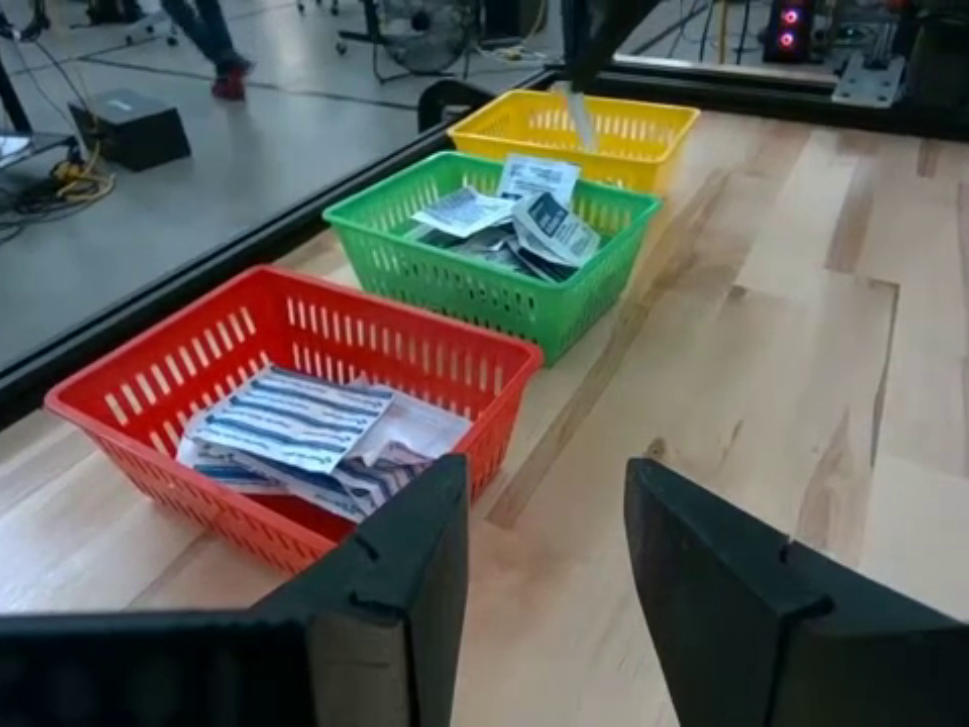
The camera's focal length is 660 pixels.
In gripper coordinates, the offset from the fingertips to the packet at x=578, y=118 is 5.1 cm to the right, 6.5 cm up and 41.0 cm forward.
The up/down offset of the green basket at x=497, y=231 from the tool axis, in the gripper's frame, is 0.5 cm up.
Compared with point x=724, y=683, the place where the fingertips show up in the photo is higher.
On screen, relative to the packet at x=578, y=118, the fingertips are lower.
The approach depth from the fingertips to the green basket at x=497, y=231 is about 25.8 cm.
